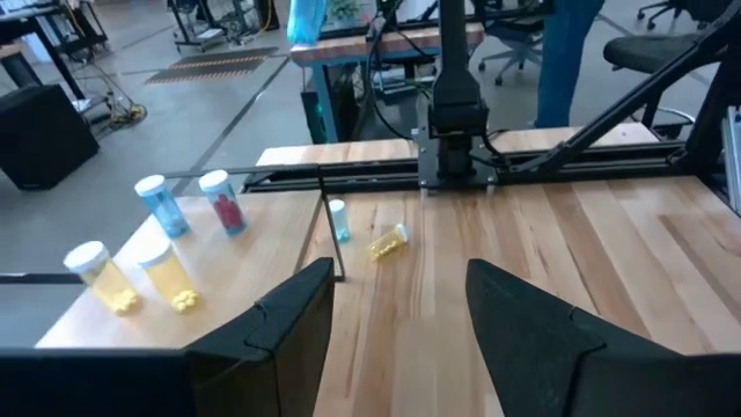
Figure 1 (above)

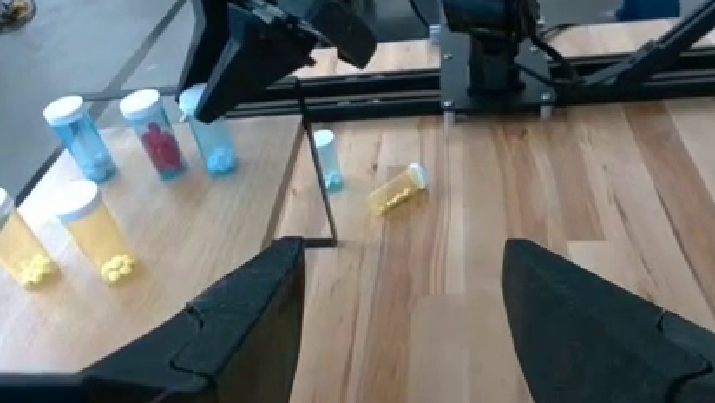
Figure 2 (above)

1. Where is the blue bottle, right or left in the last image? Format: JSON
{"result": "left"}
